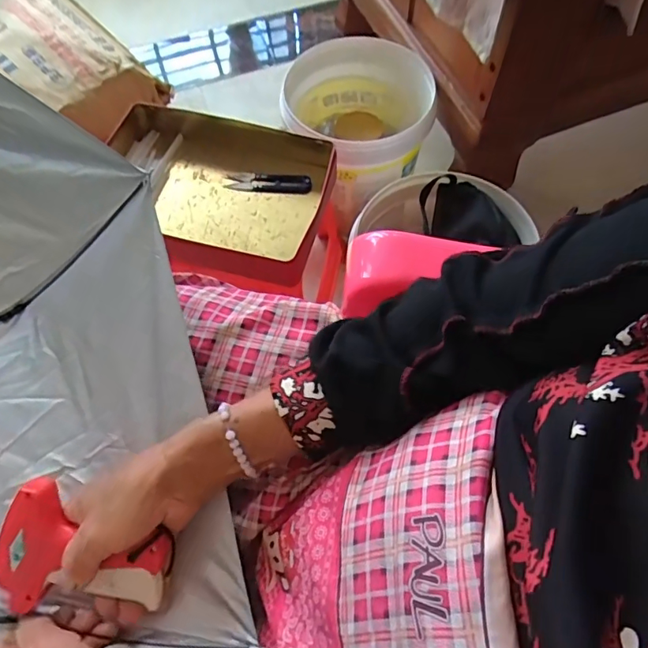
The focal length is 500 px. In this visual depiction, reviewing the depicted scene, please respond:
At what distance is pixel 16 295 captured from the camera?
17.72 inches

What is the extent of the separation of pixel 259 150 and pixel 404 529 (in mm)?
561

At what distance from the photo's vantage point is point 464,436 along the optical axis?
0.969ft

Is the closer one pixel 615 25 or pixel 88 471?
pixel 88 471

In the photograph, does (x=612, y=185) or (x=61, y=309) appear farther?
(x=612, y=185)

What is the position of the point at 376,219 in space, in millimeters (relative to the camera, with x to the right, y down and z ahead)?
(85, -167, 796)

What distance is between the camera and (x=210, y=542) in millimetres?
382

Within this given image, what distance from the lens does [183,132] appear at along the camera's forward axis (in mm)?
701

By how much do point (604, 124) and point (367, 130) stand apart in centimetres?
44.1

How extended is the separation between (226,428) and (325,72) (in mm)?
743

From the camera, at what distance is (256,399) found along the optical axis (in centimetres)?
34.8

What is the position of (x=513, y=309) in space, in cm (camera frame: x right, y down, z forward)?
(11.0, -0.9, 28.9)

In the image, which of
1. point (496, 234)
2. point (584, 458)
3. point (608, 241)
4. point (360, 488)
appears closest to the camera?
point (584, 458)

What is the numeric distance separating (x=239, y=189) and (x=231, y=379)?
0.357m

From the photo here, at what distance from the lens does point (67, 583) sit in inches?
13.54

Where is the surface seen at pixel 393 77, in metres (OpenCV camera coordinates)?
(0.123, -0.437, 0.882)

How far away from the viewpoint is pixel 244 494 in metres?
0.409

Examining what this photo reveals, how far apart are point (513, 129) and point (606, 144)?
0.972ft

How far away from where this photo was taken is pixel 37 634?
0.352 metres

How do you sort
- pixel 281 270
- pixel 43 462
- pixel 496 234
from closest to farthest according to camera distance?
pixel 43 462
pixel 281 270
pixel 496 234

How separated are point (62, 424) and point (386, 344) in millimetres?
288

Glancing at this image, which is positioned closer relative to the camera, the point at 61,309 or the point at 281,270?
the point at 61,309

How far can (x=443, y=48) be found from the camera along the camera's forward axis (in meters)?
0.786
